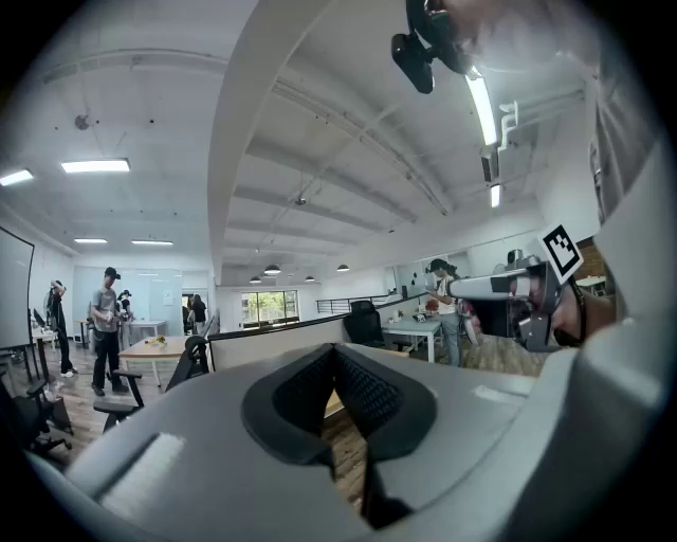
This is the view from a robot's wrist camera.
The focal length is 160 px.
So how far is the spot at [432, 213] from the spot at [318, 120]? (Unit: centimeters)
513 centimeters
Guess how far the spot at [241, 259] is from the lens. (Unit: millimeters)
6480 millimeters
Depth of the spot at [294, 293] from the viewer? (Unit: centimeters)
680 centimeters
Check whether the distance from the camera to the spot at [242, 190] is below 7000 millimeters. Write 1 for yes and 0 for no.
1
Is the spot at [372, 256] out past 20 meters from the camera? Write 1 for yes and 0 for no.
0
